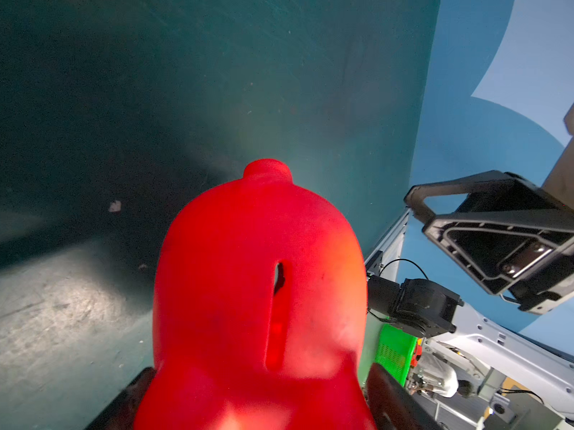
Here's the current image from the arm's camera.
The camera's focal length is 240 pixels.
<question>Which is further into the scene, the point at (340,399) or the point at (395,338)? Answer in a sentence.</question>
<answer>From the camera's viewpoint, the farther of the point at (340,399) and the point at (395,338) is the point at (395,338).</answer>
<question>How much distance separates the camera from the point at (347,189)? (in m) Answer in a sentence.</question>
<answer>The point at (347,189) has a depth from the camera of 0.354 m.</answer>
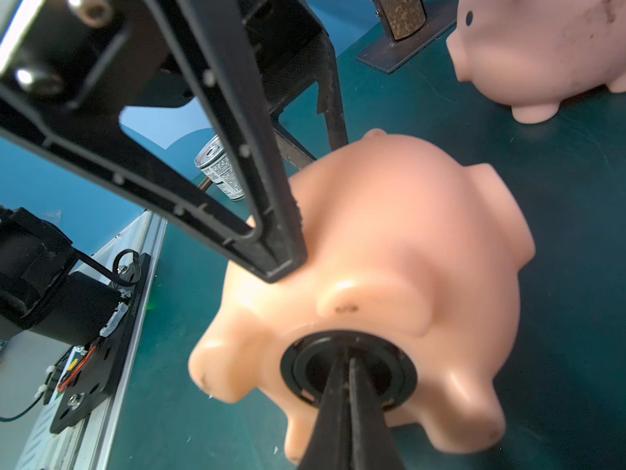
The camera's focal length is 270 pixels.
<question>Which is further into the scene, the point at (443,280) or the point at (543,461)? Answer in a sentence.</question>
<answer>From the camera's viewpoint, the farther of the point at (443,280) and the point at (543,461) is the point at (543,461).</answer>
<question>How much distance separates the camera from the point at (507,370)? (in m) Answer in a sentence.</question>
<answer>The point at (507,370) has a depth from the camera of 0.116 m.</answer>
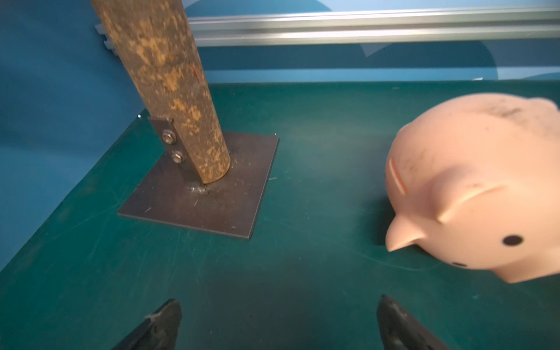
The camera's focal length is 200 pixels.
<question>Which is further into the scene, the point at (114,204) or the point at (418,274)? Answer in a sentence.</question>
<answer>From the camera's viewpoint, the farther of the point at (114,204) and the point at (418,274) is the point at (114,204).</answer>
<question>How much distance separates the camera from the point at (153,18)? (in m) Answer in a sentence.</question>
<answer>The point at (153,18) has a depth from the camera of 0.119 m.</answer>
